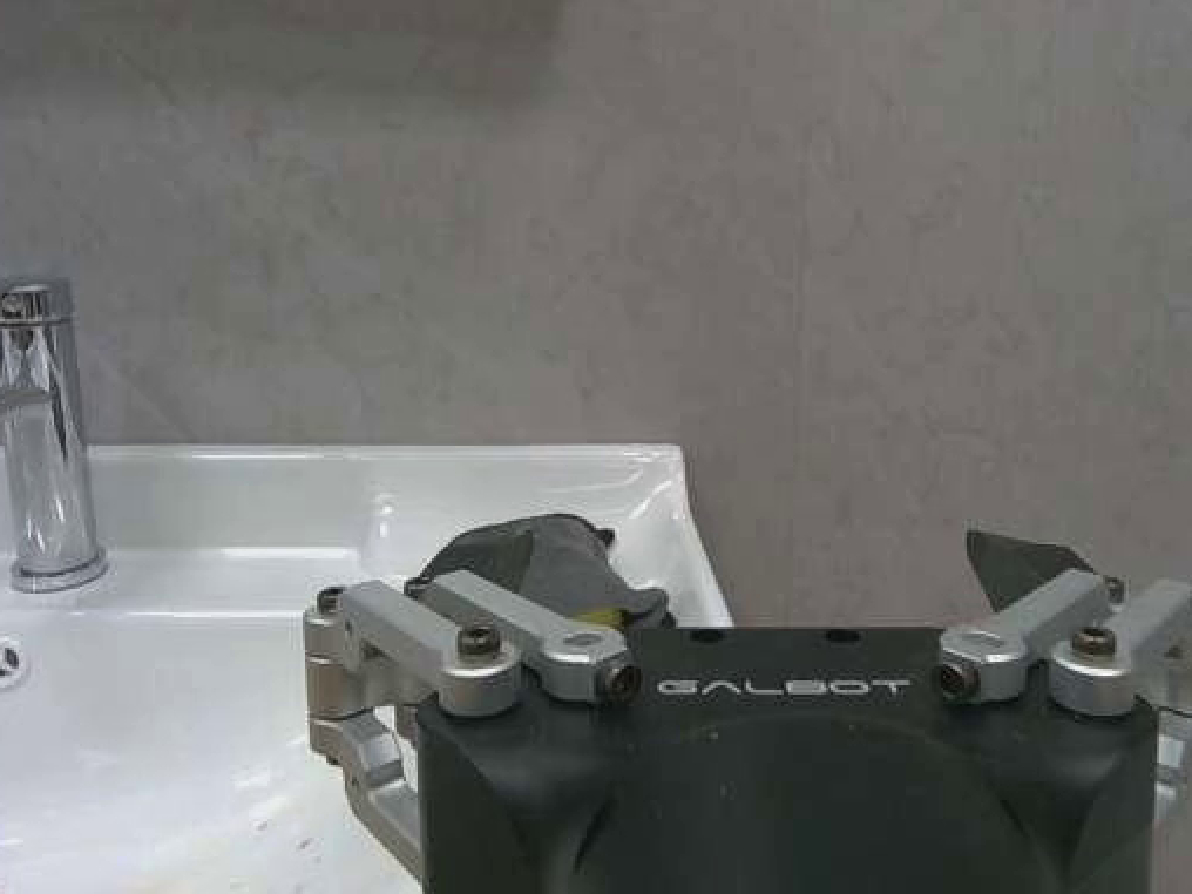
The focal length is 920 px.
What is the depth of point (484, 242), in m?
0.660
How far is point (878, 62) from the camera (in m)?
0.682
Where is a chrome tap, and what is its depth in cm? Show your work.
Position in the image: (38, 388)
Opposite edges: (7, 283), (48, 590)
Span in pixels = sqrt((48 - 7)^2 + (590 - 283)^2) = 310 px
True span: about 19.3 cm
Distance = focal length * true span / span in pixels = 920 * 19.3 / 310 = 57.3 cm
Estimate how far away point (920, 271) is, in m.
0.707
